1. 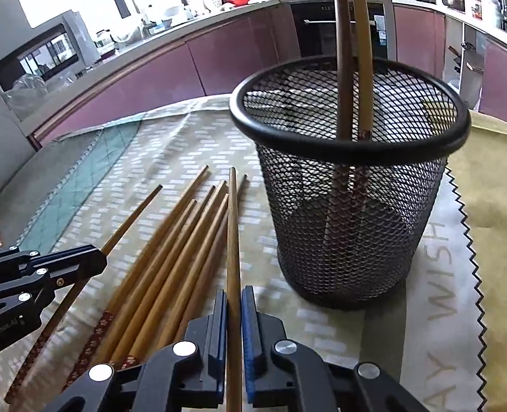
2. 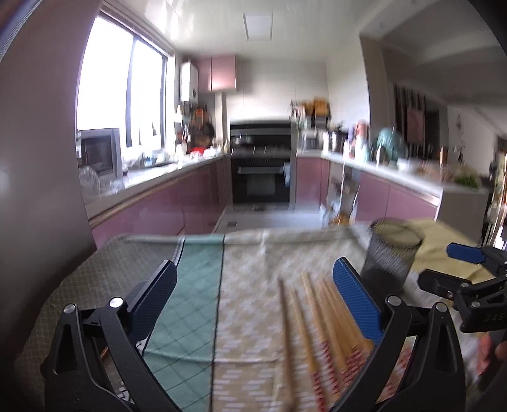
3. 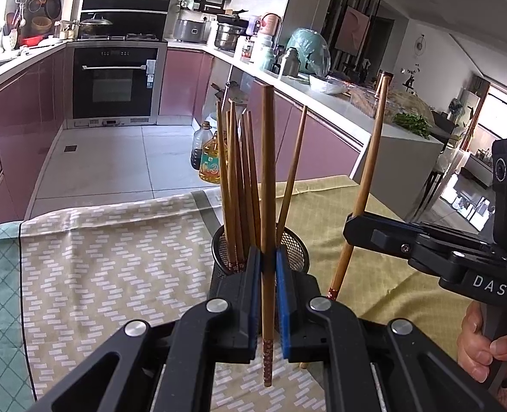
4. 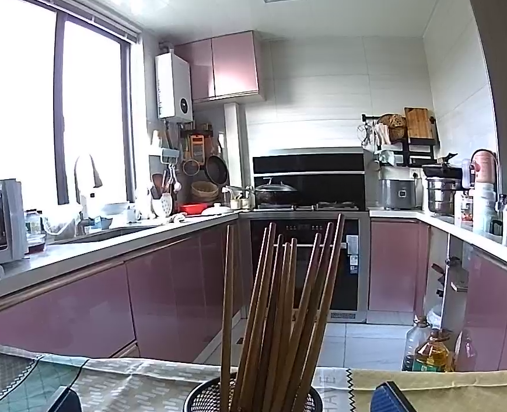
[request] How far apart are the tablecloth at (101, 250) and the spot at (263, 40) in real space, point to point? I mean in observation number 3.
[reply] ~177.6 centimetres
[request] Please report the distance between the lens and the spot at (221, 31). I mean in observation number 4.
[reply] ~275.0 centimetres
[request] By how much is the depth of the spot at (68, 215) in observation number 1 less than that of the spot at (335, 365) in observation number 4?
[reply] 156.5 centimetres
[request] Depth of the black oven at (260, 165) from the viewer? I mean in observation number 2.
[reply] ~244.7 centimetres
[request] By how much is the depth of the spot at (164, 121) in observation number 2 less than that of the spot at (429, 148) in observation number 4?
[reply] 58.4 centimetres
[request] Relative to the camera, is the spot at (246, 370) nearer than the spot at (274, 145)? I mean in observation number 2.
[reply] yes
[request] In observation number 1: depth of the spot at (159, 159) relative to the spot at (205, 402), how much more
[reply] ~20.4 centimetres
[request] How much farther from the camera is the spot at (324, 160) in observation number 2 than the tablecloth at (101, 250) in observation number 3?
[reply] 200.9 centimetres
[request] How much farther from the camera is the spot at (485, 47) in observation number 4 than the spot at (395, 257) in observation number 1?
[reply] 136.1 centimetres
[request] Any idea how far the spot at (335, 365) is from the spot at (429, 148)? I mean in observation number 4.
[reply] ~190.6 centimetres
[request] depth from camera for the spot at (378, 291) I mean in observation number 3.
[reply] ~34.7 centimetres
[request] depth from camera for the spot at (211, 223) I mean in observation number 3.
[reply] ~39.1 centimetres
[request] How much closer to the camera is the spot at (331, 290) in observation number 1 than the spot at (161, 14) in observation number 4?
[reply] 219.9 centimetres
